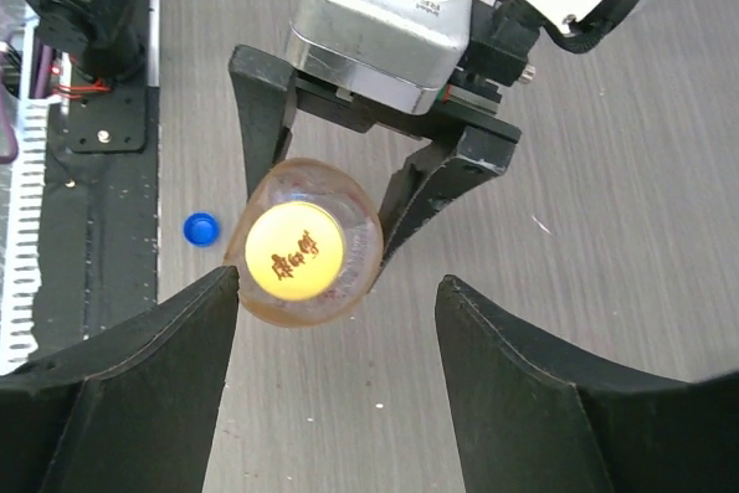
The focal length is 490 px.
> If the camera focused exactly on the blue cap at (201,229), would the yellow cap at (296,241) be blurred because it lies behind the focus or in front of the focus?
in front of the focus
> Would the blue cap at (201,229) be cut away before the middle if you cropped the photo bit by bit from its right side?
no
